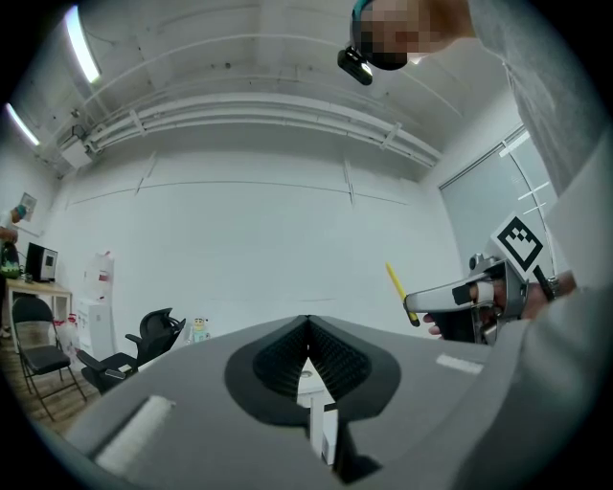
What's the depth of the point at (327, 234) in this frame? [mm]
approx. 1294 mm
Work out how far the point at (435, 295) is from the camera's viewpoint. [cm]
approx. 12.6 cm
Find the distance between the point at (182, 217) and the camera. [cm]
approx. 108.8 cm
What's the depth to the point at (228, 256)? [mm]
approx. 1081 mm
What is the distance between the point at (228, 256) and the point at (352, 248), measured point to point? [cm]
approx. 108.6 cm
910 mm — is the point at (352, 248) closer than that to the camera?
nope
